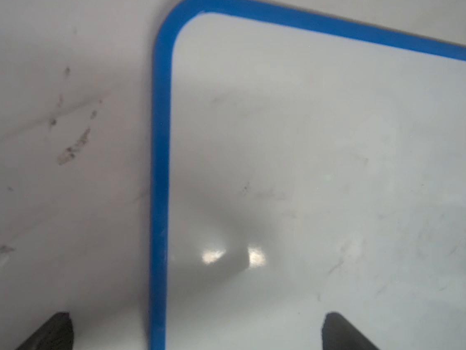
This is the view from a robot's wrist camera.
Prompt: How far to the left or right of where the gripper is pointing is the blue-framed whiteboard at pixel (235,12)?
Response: 0.5 in right

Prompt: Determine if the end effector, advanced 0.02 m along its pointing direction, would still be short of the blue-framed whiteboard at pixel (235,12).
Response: Yep

